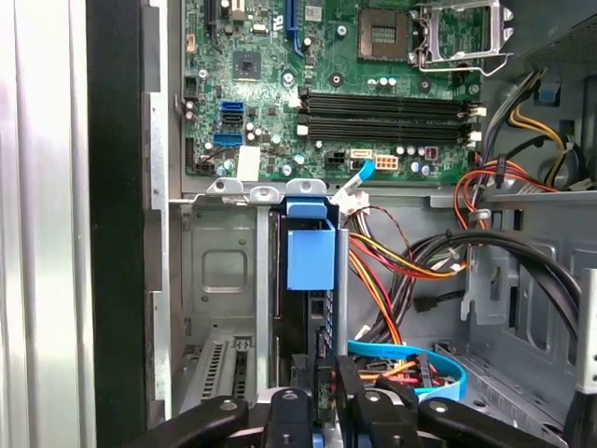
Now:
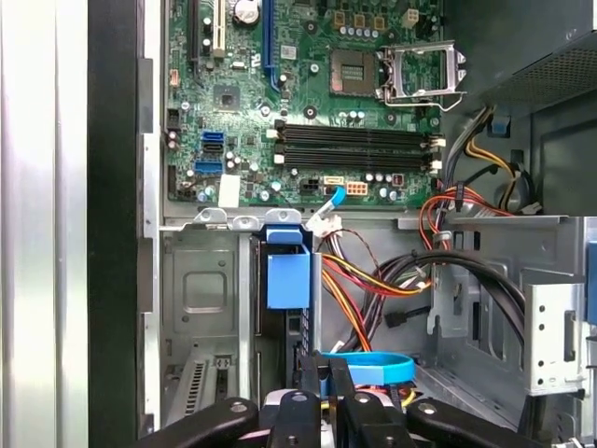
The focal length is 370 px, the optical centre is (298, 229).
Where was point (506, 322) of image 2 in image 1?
[552, 310]
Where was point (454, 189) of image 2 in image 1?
[495, 163]
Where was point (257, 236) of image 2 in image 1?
[277, 210]
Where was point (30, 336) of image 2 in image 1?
[51, 312]
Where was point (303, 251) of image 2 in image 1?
[327, 227]
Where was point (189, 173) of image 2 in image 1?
[208, 145]
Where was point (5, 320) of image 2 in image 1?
[27, 296]
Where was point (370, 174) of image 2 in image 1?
[401, 146]
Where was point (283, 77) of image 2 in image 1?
[307, 41]
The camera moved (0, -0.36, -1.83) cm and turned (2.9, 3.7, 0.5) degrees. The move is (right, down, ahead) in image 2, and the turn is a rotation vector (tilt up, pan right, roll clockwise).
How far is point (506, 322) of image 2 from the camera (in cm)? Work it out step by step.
Match in image 1: (552, 310)
Lens distortion: small
Corrected for the turn = (552, 310) rotated by (-2.9, -3.7, -0.5) degrees = (522, 324)
Parallax in x = 522 - 506 = 16 px
Pixels from centre = 522 - 298 = 224 px
Depth = (focal length × move right - pixels from centre × move ahead) / parallax = (370 × 0 - 224 × (-1.83)) / 16 = (0 - (-409.92)) / 16 = 409.92 / 16 = 25.6 cm
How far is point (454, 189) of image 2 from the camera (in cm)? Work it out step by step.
Match in image 1: (495, 163)
Lens distortion: small
Corrected for the turn = (495, 163) rotated by (-2.9, -3.7, -0.5) degrees = (463, 182)
Parallax in x = 463 - 454 = 9 px, too small to triangulate
Estimated depth ≈ 31.6 cm
